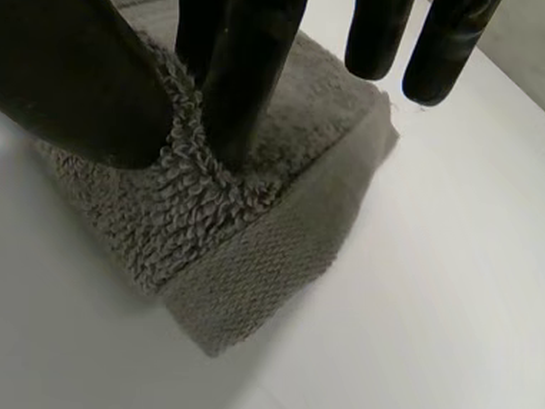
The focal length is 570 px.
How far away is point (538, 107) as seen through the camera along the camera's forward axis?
582 mm

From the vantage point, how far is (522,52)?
1.926 ft

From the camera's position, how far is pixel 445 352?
0.915 feet

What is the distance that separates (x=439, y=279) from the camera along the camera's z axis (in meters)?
0.309

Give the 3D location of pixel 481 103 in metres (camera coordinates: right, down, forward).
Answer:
(0.172, -0.084, 0.495)

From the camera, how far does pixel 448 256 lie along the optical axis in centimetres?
32.6

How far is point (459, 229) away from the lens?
0.349m

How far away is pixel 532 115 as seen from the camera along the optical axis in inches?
21.99

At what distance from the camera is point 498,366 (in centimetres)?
29.5

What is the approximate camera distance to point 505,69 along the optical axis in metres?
0.598

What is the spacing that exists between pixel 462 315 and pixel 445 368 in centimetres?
3.9

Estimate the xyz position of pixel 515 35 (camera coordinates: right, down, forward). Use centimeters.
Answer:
(23.6, -16.6, 58.6)

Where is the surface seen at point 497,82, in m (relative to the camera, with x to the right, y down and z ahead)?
(0.209, -0.114, 0.559)
